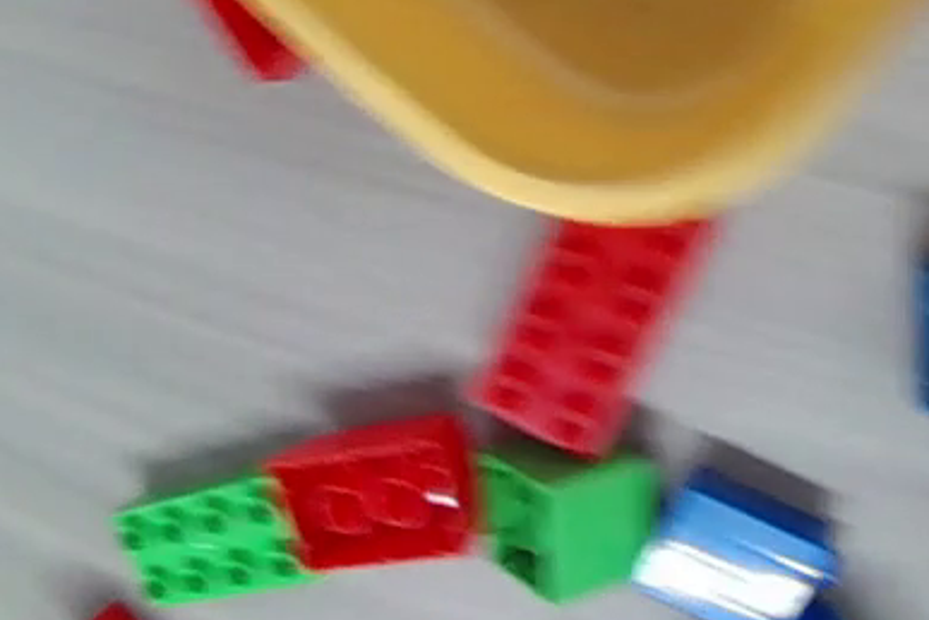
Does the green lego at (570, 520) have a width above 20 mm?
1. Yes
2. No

1

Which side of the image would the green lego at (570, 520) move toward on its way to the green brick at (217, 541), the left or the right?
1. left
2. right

1

